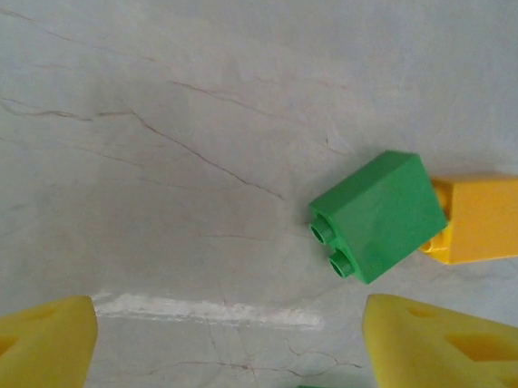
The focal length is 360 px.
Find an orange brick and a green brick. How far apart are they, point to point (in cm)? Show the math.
Orange brick: pixel (481, 218), depth ≈ 13.0 cm
Green brick: pixel (379, 216), depth ≈ 12.0 cm
Offset across the image ≈ 4.3 cm
Depth offset = 13.0 - 12.0 = 1.0 cm
Distance = √(offset across the image² + depth offset²) = √(4.3² + 1.0²) = 4.4 cm
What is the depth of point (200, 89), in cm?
11.5
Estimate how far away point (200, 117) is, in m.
0.116
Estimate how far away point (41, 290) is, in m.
0.114
